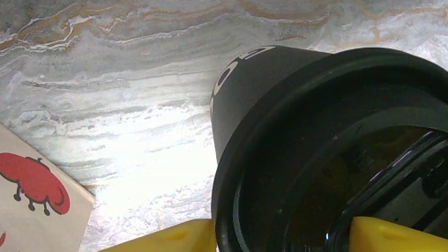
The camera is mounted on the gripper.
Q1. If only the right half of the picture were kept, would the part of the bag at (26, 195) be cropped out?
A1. Yes

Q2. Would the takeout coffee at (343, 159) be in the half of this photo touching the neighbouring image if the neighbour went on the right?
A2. Yes

